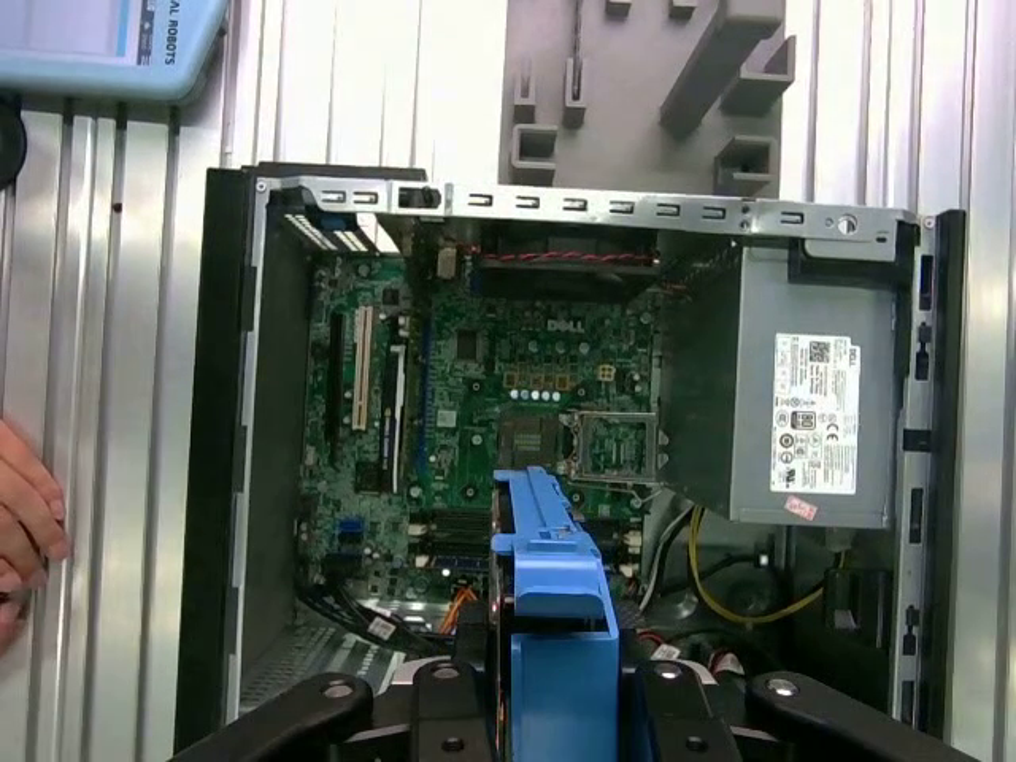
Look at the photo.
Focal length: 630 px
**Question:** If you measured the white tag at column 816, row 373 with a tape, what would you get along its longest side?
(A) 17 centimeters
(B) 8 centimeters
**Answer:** (B) 8 centimeters

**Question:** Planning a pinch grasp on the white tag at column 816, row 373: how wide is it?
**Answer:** 4 centimeters.

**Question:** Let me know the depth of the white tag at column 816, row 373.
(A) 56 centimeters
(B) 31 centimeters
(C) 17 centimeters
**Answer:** (B) 31 centimeters

